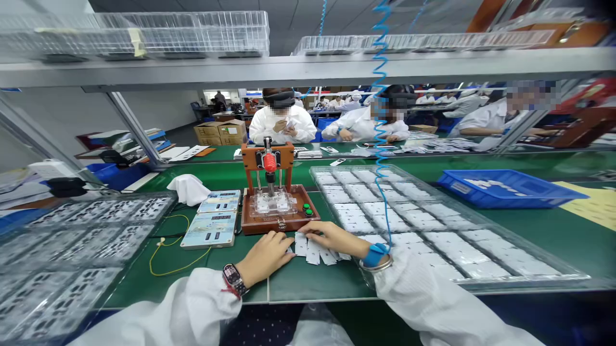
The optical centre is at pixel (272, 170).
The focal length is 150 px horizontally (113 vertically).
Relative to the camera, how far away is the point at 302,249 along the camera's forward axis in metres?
0.34

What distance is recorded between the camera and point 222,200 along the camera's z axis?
496mm

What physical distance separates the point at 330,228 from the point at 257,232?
0.630ft

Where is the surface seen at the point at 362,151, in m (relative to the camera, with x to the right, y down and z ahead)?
(0.541, -0.156, 0.905)

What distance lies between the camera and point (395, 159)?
4.510ft

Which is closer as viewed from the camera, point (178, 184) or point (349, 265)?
point (349, 265)

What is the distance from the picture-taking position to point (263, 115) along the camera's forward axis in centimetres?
106.5

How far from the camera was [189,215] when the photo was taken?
1.566 ft

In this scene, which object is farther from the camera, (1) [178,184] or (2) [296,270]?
(1) [178,184]

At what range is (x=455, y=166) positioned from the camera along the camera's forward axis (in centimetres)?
157.2

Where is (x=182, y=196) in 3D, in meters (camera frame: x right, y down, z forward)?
(-0.288, 0.106, 0.476)

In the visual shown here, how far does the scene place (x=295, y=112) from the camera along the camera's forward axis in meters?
1.03

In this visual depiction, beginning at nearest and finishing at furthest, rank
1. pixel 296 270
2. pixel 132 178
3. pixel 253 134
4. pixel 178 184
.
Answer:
pixel 296 270 → pixel 178 184 → pixel 132 178 → pixel 253 134

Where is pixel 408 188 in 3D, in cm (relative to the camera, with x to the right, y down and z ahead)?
(49.6, 8.4, 54.9)

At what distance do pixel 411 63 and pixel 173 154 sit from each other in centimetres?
123.5

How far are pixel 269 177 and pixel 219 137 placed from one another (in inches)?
77.85

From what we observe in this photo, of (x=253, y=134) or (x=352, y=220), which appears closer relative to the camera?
(x=352, y=220)

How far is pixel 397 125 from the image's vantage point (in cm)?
118.4

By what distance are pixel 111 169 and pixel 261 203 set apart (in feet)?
2.78

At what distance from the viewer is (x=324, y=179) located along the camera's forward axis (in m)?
0.61

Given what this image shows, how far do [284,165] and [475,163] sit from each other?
4.985 feet

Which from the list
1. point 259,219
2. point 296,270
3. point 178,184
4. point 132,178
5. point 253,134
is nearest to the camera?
point 296,270

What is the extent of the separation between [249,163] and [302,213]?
0.794 ft
